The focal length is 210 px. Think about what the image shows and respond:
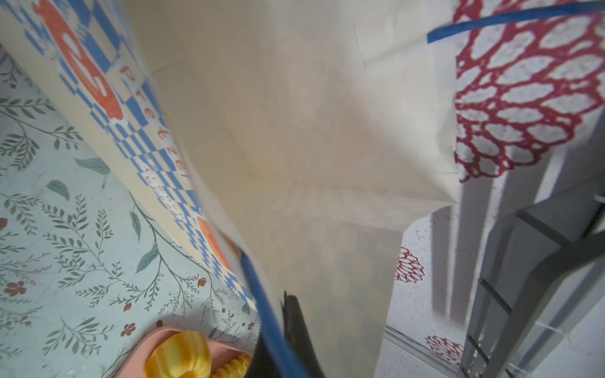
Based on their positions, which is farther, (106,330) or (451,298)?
(451,298)

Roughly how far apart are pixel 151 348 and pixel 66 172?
0.821ft

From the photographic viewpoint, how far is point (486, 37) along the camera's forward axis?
180mm

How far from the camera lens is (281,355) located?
0.060m

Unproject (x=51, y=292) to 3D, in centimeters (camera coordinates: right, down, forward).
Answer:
(-25.5, 10.8, 23.0)

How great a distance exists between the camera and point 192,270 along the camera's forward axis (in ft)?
1.115

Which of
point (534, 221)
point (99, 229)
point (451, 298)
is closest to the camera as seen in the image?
point (534, 221)

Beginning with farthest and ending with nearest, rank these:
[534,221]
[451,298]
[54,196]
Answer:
[451,298] > [54,196] > [534,221]

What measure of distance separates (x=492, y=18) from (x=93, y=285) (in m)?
0.474

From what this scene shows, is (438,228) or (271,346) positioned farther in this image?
(438,228)

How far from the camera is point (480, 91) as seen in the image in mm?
205

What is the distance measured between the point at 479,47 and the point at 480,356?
0.374 m

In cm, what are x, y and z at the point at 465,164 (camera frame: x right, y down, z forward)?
(22.3, -2.6, 25.9)

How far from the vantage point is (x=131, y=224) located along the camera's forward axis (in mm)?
274

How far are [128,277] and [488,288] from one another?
1.372ft

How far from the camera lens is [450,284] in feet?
1.402

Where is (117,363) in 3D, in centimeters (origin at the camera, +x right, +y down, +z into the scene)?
(-22.5, 22.3, 28.3)

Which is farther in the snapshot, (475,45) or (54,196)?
(54,196)

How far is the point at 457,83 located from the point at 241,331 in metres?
0.507

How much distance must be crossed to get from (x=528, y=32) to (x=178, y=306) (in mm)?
490

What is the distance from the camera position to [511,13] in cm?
16.5

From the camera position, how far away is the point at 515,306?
18.9 cm

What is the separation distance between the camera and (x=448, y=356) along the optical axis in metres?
0.638
